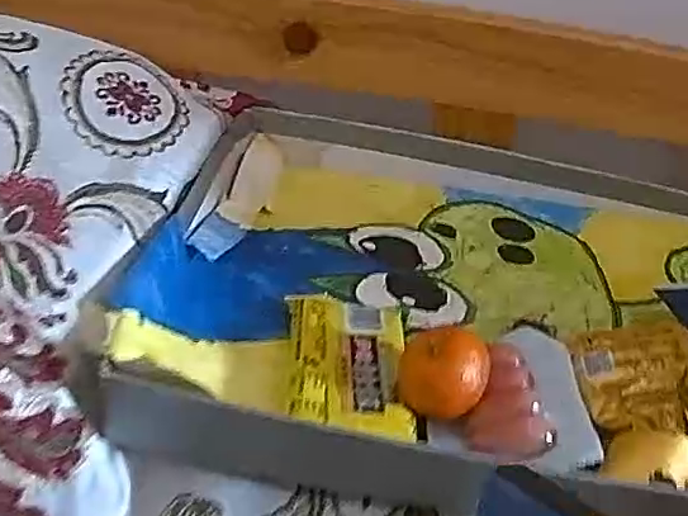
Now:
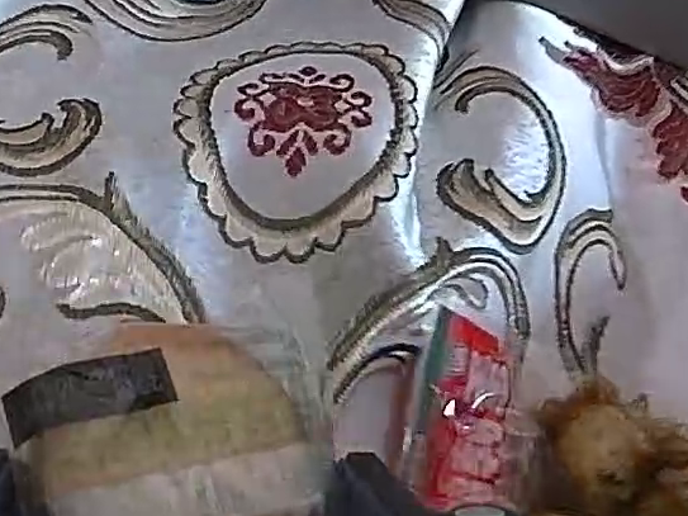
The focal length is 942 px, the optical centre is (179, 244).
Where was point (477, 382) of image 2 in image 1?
out of view
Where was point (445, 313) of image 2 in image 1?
out of view
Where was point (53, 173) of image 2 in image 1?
out of view
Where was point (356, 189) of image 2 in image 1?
out of view
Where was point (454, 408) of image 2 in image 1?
out of view
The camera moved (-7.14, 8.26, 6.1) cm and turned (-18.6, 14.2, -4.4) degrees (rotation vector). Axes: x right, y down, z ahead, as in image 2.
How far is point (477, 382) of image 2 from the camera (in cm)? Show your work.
Same point in image 1: out of view, so can't triangulate
Depth by eye: about 22.0 cm
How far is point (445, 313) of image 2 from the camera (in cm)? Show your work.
Same point in image 1: out of view, so can't triangulate
Depth by eye: about 22.0 cm
